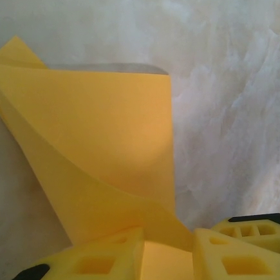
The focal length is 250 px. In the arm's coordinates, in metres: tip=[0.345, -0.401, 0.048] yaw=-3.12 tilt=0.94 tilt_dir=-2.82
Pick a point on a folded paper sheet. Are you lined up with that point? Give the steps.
Folded paper sheet: pixel (107, 138)
Where the gripper would land, going straight down: (151, 231)
Error right in the image ≈ -0.006 m
Error up in the image ≈ 0.036 m
Image right, in the arm's axes = (cos(yaw), sin(yaw)) = (cos(-3.12), sin(-3.12)) = (-1.000, -0.022)
Image up, in the arm's axes = (-sin(yaw), cos(yaw)) = (0.022, -1.000)
Move = error right · image right + error up · image up = -0.006 · (-1.000, -0.022) + 0.036 · (0.022, -1.000) = (0.007, -0.036) m
New position = tip + move = (0.345, -0.401) + (0.007, -0.036) = (0.352, -0.437) m
Distance to move = √(0.007² + (-0.036)²) = 0.037 m
Lined up (within 0.02 m)? 0.037 ≥ 0.02, so no
